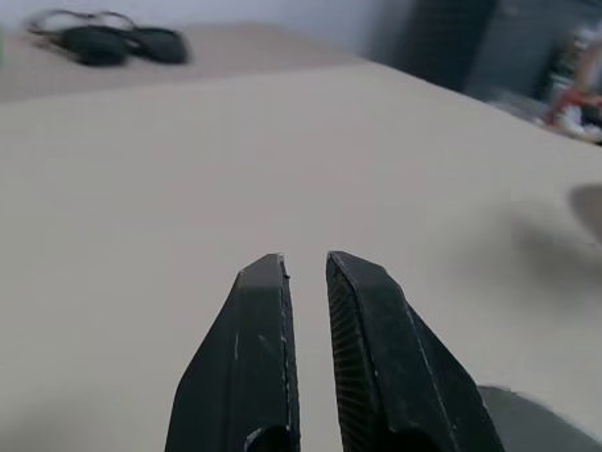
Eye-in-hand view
**Who's farther from the camera here, the spot at pixel <211, 335> or the spot at pixel <469, 270>?
[a] the spot at pixel <211, 335>
[b] the spot at pixel <469, 270>**
b

**Depth of the spot at pixel <376, 418> from the viewer?
[a] 0.26 m
[b] 0.06 m
[c] 0.13 m
[d] 0.03 m**
b

**How far is the spot at pixel <168, 54> from me, looking through this camera?
[a] 0.54 m
[b] 0.13 m
[c] 0.06 m
[d] 0.27 m**
a

**What is the depth value of the spot at pixel <306, 49>?
[a] 0.45 m
[b] 0.74 m
[c] 0.27 m**
b

**Tell me the distance from the viewpoint to the spot at pixel <368, 305>.
[a] 0.04 m
[b] 0.08 m**
b

**Distance of the spot at pixel <366, 305> from the lens?
[a] 0.08 m
[b] 0.04 m**
a

**Now find how far the spot at pixel <168, 54> is from the spot at pixel <368, 305>.
[a] 2.03 m
[b] 0.26 m
[c] 1.03 m
[d] 0.52 m**
d

